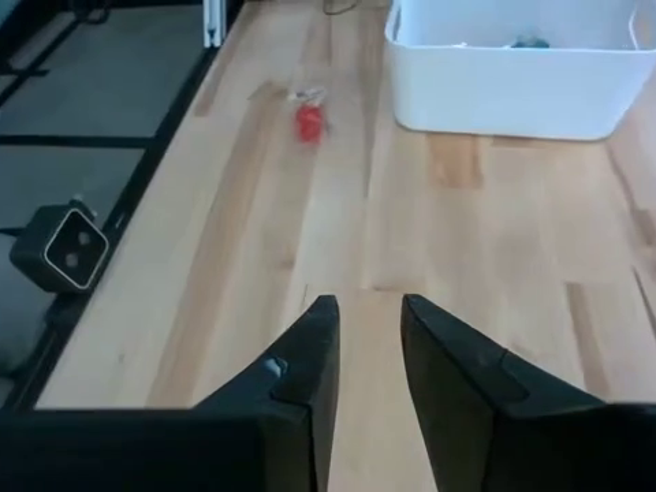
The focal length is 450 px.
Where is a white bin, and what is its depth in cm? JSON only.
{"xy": [474, 86], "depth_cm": 33.1}
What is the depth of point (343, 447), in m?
0.236
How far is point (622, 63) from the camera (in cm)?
29.4
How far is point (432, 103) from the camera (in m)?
0.354
